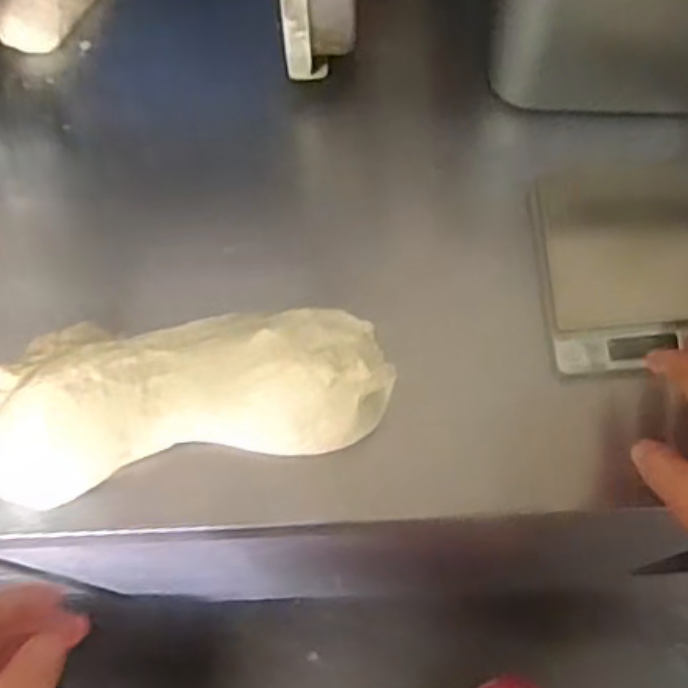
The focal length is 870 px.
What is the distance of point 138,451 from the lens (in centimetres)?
48.4

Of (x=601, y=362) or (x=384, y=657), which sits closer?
(x=601, y=362)

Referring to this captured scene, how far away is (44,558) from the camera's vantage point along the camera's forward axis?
74.4 cm

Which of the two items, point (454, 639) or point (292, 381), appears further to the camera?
point (454, 639)

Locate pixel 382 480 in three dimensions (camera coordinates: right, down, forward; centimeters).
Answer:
(4.0, 14.1, 88.1)

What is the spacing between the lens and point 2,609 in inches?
14.42

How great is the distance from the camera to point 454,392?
86.9cm

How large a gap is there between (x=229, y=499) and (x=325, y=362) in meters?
0.384

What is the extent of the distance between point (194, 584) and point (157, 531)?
0.153 m

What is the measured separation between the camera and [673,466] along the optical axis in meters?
0.408

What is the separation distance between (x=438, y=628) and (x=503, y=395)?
1.813 ft

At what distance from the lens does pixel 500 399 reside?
0.866 metres

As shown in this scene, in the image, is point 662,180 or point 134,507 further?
point 134,507

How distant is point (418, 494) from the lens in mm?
879

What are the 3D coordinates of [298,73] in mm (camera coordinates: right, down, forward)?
(-27, -163, 565)

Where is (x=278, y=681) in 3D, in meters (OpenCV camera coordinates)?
(-0.093, 0.481, 1.190)

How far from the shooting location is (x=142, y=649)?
3.745 ft

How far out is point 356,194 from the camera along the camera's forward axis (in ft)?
2.520

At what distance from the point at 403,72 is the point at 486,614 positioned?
84.3cm

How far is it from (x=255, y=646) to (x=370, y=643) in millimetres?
169

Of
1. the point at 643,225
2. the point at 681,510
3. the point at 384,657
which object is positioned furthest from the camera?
the point at 384,657

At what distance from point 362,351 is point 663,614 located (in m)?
0.889

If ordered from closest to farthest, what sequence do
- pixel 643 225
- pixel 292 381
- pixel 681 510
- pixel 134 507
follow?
pixel 681 510
pixel 292 381
pixel 643 225
pixel 134 507
